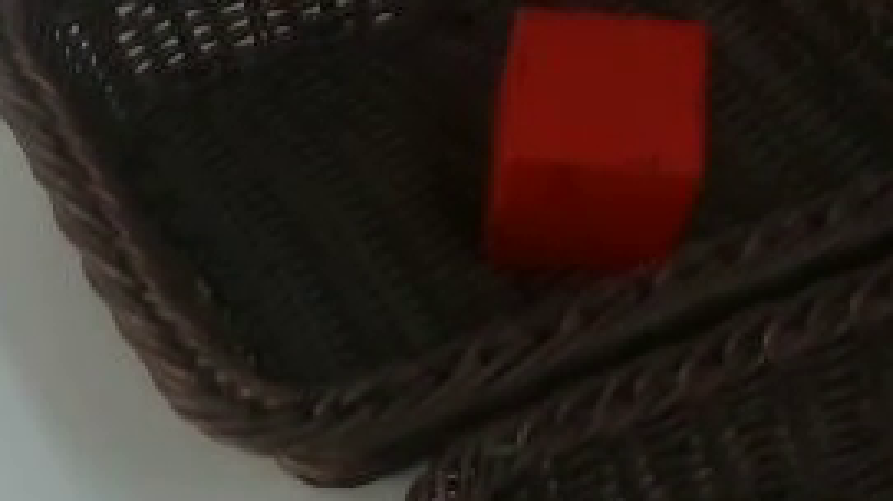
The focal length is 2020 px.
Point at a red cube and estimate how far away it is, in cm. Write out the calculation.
Location: (598, 126)
Edge pixels: (496, 135), (703, 154)
Span in pixels = sqrt((703 - 496)^2 + (154 - 135)^2) = 208 px
True span: about 5.2 cm
Distance from the camera = focal length * true span / span in pixels = 2020 * 5.2 / 208 = 50.5 cm
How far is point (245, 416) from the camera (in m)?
0.461
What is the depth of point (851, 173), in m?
0.569
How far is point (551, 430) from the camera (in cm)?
46.7
